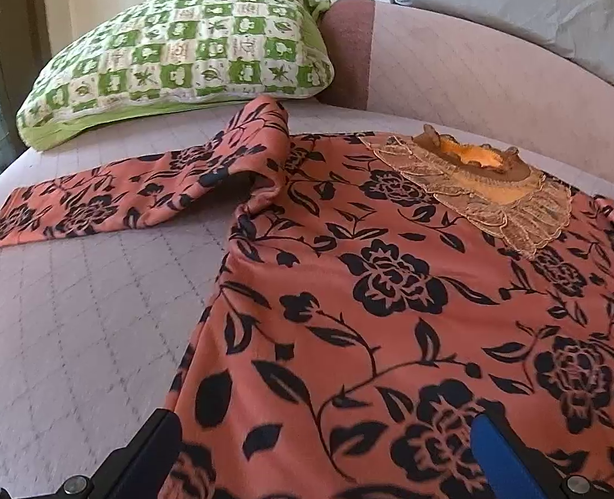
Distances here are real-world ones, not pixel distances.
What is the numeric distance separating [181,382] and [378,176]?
252mm

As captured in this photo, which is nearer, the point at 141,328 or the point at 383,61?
the point at 141,328

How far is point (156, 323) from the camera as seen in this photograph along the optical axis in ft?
0.64

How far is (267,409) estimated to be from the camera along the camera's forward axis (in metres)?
0.15

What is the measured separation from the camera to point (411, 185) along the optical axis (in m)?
0.31

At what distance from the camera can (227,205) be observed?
28.7cm

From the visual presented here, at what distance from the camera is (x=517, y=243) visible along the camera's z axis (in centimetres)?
26.4

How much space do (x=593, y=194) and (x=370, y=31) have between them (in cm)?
44.8

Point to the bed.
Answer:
[19, 354]

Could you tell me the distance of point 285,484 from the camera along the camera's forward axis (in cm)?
12.4

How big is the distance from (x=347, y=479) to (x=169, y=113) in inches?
20.21

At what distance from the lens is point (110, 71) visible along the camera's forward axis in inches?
14.66

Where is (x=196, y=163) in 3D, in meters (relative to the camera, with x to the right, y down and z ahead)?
(-0.107, -0.087, 0.316)

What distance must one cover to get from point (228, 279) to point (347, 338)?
81mm

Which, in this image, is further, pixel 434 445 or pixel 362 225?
pixel 362 225

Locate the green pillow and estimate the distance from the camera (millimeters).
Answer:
(175, 48), 388 millimeters

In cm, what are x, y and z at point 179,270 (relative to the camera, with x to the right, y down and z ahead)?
(-9.0, 1.3, 23.0)

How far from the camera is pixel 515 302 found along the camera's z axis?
21.0cm

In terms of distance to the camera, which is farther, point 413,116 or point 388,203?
point 413,116
